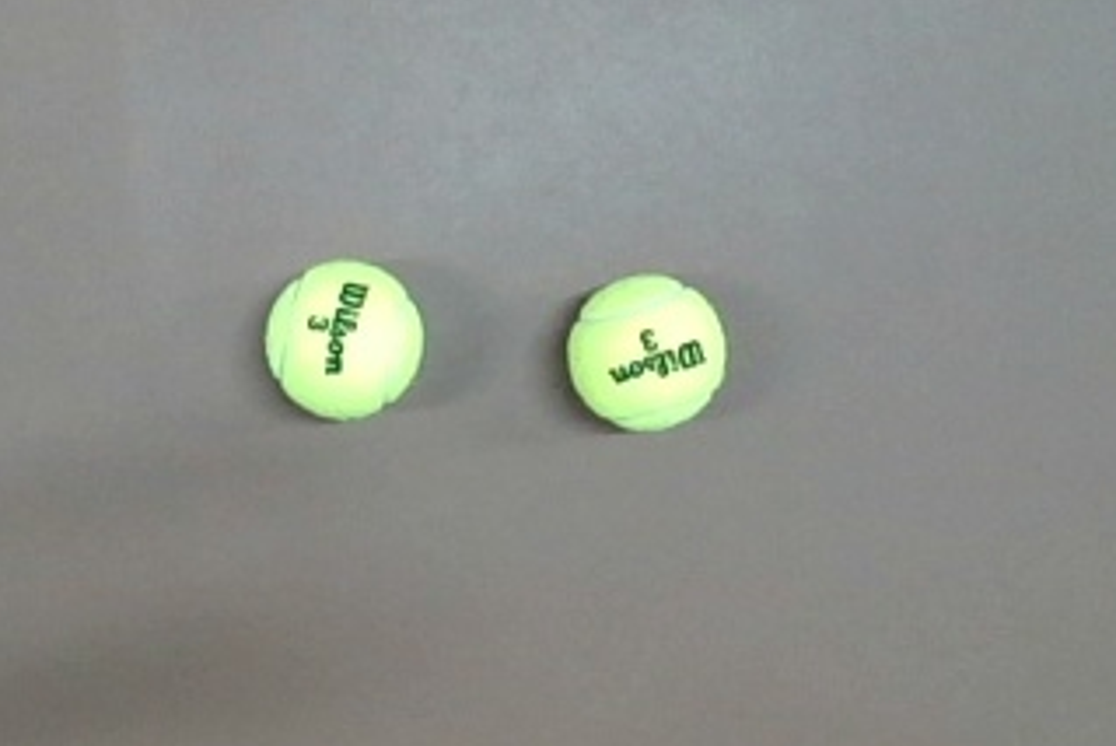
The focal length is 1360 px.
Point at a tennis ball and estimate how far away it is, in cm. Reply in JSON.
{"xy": [344, 341], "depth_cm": 56.8}
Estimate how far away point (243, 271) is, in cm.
62.3
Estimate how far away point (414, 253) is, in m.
0.624
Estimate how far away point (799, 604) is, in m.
0.651
